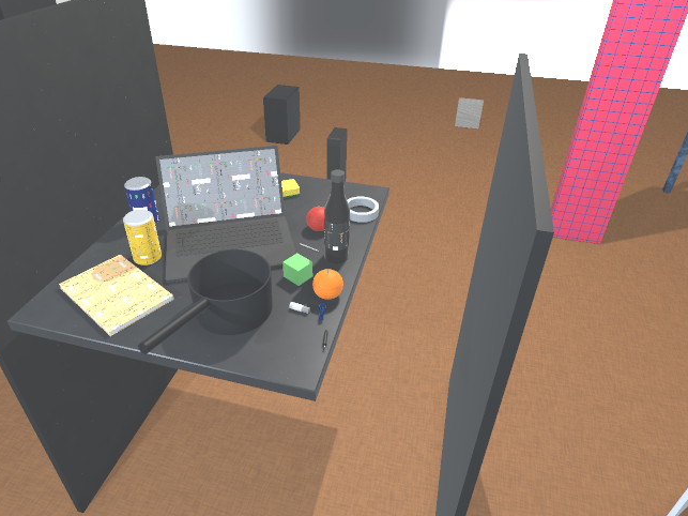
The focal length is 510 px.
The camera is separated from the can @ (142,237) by one hundred seventeen centimetres.
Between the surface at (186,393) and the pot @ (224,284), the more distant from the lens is the surface at (186,393).
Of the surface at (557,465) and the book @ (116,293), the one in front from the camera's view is the book @ (116,293).
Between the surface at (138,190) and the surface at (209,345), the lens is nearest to the surface at (209,345).
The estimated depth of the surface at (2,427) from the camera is one hundred seventy-seven centimetres.
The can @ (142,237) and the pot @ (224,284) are twenty-two centimetres apart.
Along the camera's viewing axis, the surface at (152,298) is one hundred eleven centimetres out.
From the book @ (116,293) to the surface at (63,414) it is fifty centimetres.
